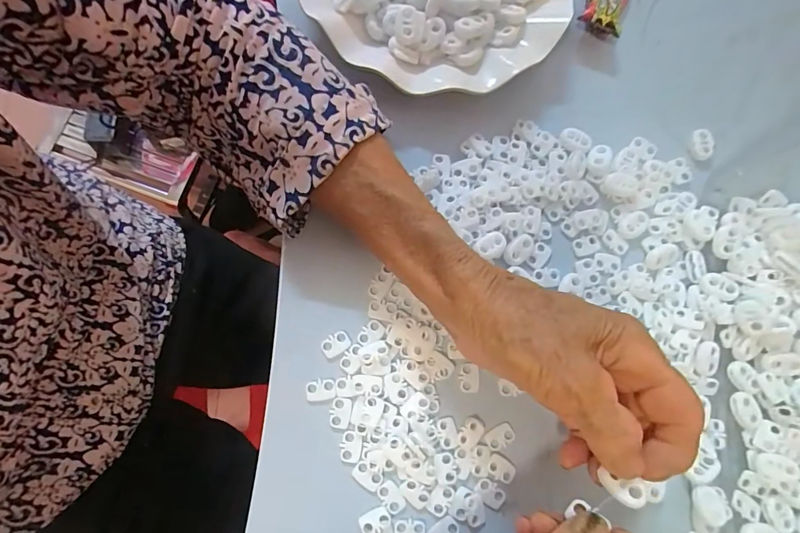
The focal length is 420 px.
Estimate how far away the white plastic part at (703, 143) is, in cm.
29.5
